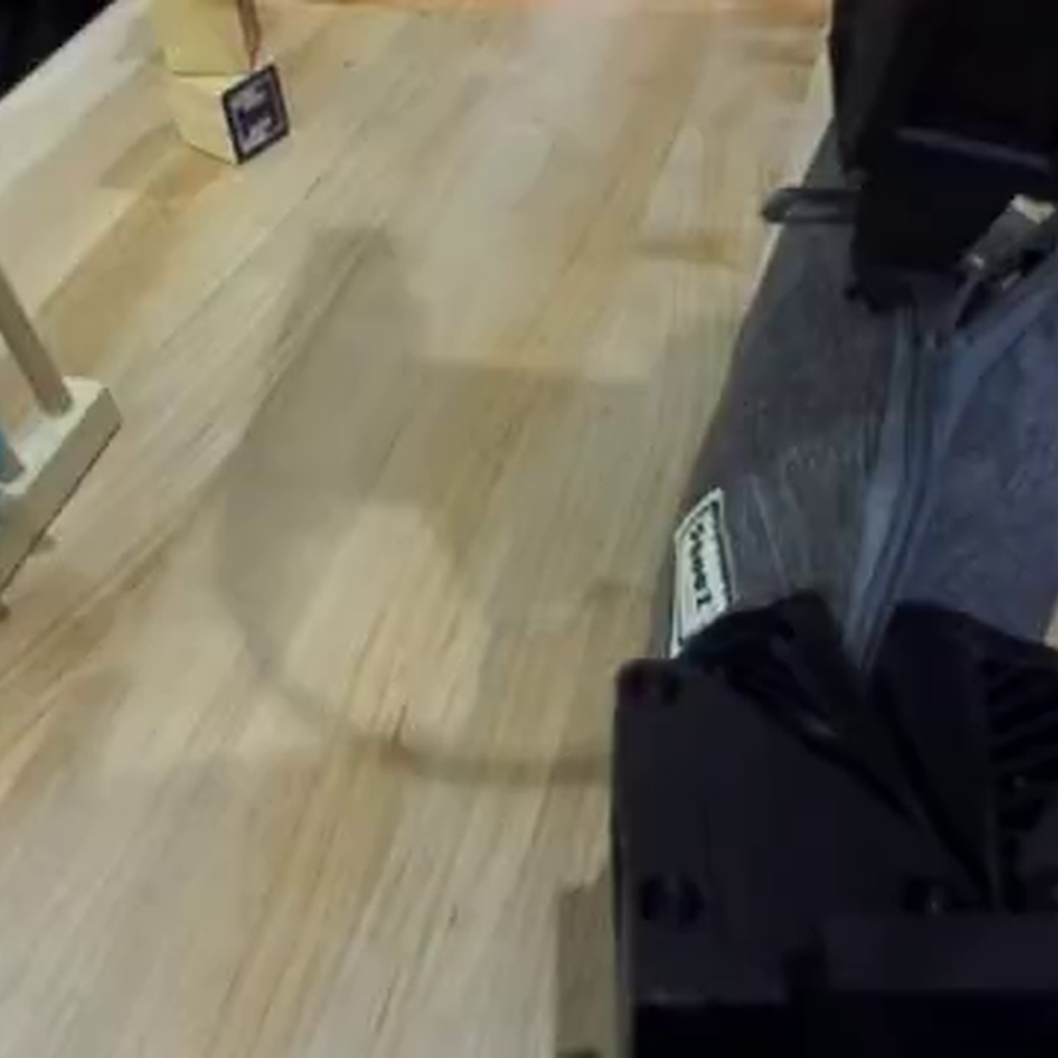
Edge to edge, the small labelled wooden block at (227,107) spans 40 millimetres.
Comparing the small white label and the small labelled wooden block at (227,107), the more distant object is the small labelled wooden block.
